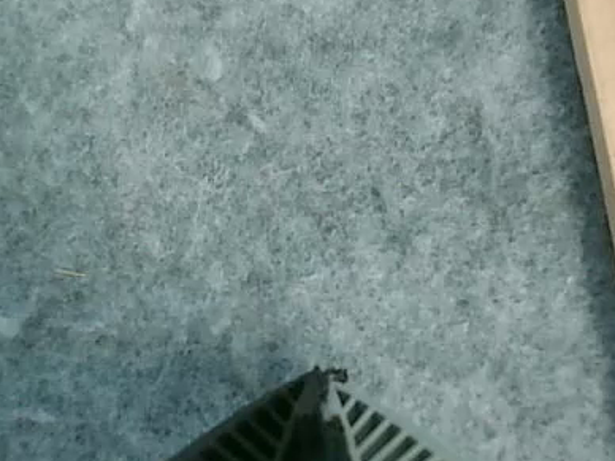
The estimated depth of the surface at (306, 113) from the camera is 14.3 cm.
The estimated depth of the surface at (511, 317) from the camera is 12.9 cm.
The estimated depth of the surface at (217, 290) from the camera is 14.1 cm.
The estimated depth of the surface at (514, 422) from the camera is 12.6 cm.
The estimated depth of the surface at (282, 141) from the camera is 14.3 cm.
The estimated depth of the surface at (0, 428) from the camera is 14.4 cm.
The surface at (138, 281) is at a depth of 14.4 cm.
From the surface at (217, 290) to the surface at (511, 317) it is 5.6 cm.
